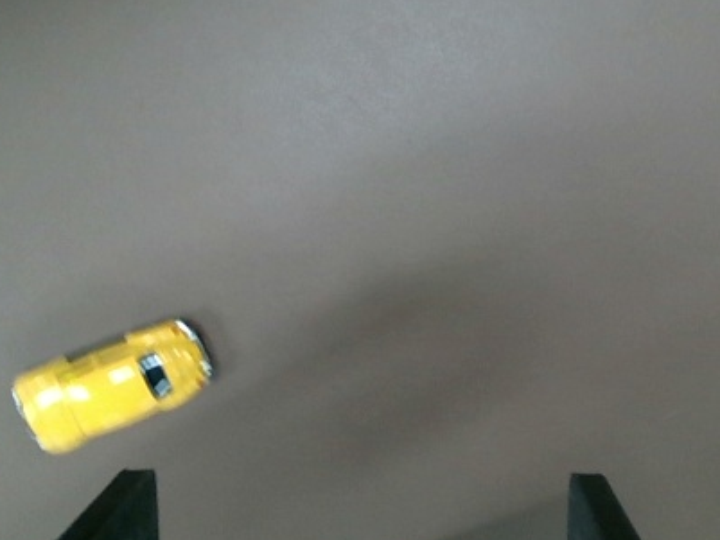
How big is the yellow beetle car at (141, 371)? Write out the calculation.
Real span ≈ 10.5 cm
Endpoints: (26, 419), (205, 345)
Span in pixels = √((205 - 26)² + (419 - 345)²) = 194 px
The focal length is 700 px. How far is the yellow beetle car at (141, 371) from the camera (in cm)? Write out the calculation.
Depth = focal length × real span / span in pixels = 700 × 10.5 / 194 = 37.9 cm
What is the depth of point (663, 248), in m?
0.41
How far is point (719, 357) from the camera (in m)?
0.42
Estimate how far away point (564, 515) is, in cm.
43.0
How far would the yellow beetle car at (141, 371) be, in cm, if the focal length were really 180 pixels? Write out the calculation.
Depth = focal length × real span / span in pixels = 180 × 10.5 / 194 = 9.7 cm
